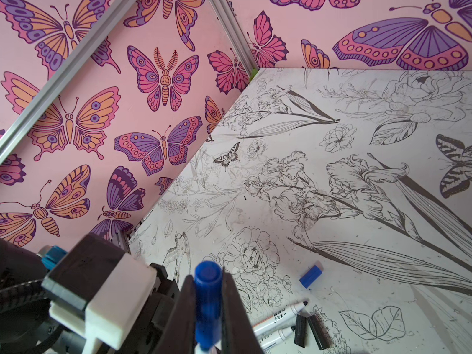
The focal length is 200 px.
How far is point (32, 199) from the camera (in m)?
0.548
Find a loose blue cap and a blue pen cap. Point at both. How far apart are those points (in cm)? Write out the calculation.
Loose blue cap: at (311, 276), depth ≈ 30.1 cm
Blue pen cap: at (208, 303), depth ≈ 8.4 cm
Offset across the image ≈ 18.4 cm
Depth offset = 30.1 - 8.4 = 21.7 cm
Distance = √(offset across the image² + depth offset²) = √(18.4² + 21.7²) = 28.5 cm
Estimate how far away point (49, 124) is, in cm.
50.7
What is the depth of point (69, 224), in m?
0.620
